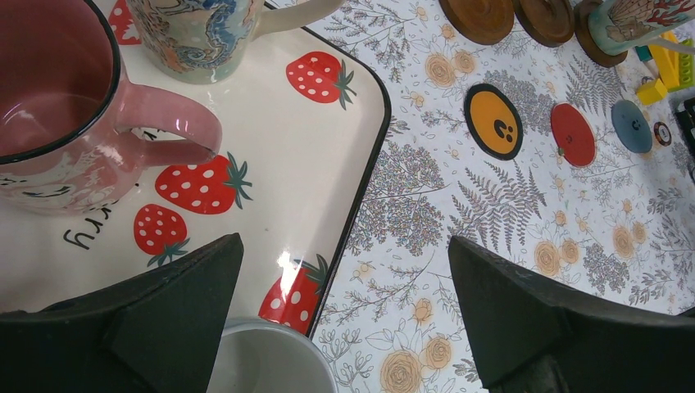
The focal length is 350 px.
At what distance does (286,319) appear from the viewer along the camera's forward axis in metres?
0.26

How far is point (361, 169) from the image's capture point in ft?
1.01

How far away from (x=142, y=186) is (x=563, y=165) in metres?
0.45

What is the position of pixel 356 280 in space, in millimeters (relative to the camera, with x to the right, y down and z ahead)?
(6, 66, 292)

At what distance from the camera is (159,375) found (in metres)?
0.09

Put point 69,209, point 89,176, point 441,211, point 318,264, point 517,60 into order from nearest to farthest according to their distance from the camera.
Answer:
1. point 89,176
2. point 69,209
3. point 318,264
4. point 441,211
5. point 517,60

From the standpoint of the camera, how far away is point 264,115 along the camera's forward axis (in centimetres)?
28.5

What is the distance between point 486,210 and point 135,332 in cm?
34.5

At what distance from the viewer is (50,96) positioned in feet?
0.70

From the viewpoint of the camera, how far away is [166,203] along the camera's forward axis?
0.24m

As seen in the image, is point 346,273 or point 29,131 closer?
point 29,131

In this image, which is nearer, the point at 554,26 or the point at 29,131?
the point at 29,131

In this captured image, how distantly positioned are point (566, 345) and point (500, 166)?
34.5 centimetres

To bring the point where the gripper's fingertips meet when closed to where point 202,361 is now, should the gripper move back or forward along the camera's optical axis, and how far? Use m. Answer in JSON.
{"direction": "back", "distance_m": 0.039}

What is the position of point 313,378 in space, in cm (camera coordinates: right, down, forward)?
(-1.7, 8.7, 17.0)

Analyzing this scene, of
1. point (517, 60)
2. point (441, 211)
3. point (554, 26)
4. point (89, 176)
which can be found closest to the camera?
point (89, 176)

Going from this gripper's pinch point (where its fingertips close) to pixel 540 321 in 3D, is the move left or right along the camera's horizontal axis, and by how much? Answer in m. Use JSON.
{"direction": "right", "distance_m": 0.045}

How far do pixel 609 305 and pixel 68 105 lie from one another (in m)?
0.29

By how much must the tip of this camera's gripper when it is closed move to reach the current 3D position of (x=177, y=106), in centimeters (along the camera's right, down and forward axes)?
(-7.4, -6.1, 0.7)

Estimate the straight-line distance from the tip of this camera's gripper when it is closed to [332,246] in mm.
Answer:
136

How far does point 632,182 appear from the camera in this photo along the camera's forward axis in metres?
0.48

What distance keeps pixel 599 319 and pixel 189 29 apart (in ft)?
0.74

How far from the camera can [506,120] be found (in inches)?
15.94

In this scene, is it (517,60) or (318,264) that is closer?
(318,264)

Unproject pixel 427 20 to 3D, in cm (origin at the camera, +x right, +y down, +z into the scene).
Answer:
(8.7, -19.9, 38.7)

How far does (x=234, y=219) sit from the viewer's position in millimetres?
260

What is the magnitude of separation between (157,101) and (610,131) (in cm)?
56.3
